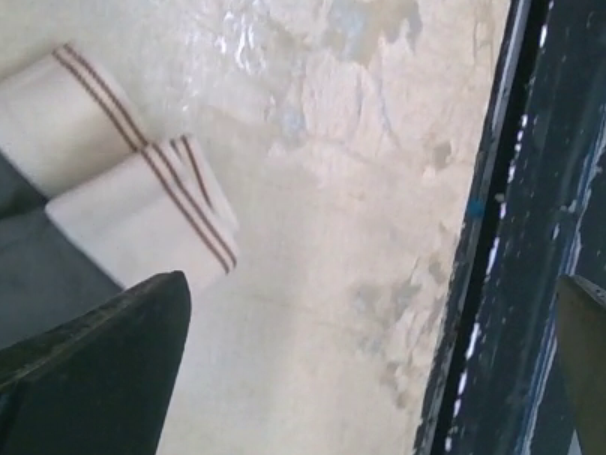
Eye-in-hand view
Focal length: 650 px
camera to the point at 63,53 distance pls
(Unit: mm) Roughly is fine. The point at 63,53 is at a depth of 192 millimeters.
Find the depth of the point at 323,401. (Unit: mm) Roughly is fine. Looking through the camera, the point at 323,401 is about 293 millimeters away.
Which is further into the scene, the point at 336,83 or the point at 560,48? In terms of distance to the camera, between the point at 336,83 and the point at 560,48 the larger belongs to the point at 560,48.
